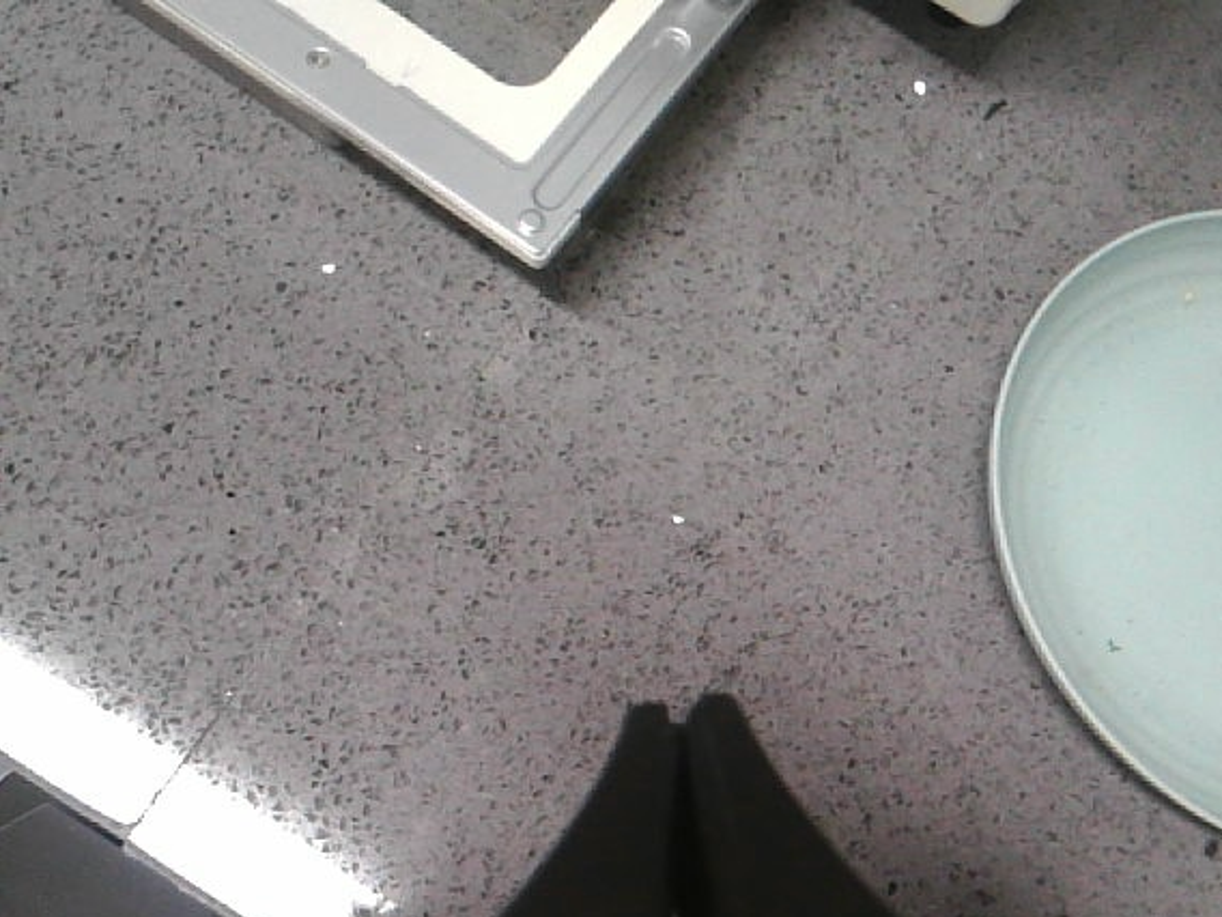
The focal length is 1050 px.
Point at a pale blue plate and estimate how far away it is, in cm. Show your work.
Position in the image: (1186, 425)
Edge pixels: (1182, 218), (1182, 803)
Span in the image = 803 - 218 = 585 px
Real span ≈ 18.2 cm
Distance = focal length * real span / span in the image = 1050 * 18.2 / 585 = 32.7 cm
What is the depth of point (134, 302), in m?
0.30
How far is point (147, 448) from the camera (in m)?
0.29
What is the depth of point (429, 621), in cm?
29.0
